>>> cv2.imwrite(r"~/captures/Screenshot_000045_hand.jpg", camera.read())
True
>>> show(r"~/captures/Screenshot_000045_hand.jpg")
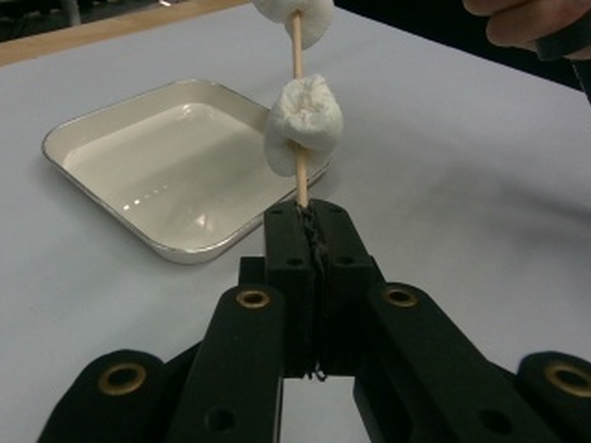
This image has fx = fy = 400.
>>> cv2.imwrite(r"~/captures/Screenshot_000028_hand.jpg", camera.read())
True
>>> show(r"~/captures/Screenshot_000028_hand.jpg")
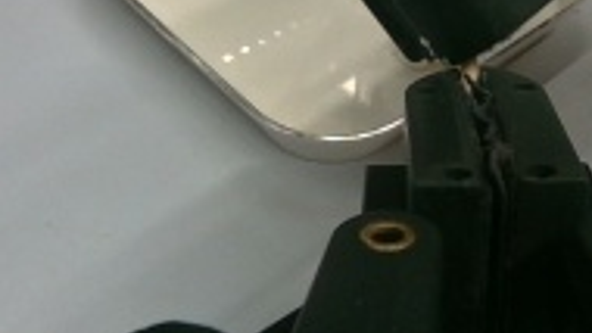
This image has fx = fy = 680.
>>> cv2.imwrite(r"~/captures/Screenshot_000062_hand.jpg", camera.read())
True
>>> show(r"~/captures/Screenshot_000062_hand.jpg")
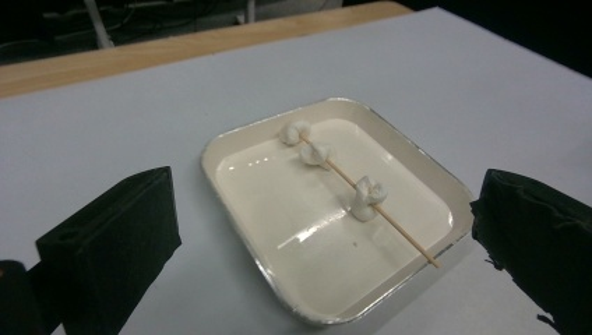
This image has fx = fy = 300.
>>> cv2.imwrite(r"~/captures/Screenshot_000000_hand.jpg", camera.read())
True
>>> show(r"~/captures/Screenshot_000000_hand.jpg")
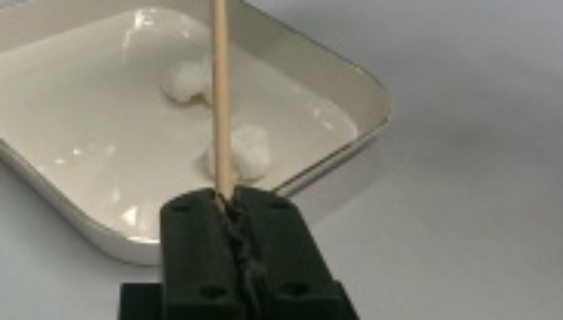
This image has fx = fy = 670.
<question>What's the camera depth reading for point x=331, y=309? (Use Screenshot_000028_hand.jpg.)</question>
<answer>0.064 meters</answer>
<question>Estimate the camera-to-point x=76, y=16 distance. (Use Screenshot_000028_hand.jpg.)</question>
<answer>0.257 meters</answer>
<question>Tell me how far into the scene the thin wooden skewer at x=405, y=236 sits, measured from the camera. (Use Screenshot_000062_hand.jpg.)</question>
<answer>0.191 meters</answer>
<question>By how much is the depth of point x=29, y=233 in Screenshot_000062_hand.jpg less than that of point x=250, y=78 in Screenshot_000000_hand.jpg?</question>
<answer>0.130 meters</answer>
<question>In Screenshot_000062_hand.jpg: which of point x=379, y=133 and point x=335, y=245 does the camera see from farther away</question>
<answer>point x=379, y=133</answer>
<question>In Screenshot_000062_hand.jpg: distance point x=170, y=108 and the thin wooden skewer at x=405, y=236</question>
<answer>0.218 meters</answer>
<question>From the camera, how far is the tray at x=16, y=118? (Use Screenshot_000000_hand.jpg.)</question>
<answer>0.252 meters</answer>
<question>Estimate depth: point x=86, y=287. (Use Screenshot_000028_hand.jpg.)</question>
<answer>0.188 meters</answer>
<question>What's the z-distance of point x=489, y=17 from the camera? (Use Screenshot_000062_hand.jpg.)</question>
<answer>0.607 meters</answer>
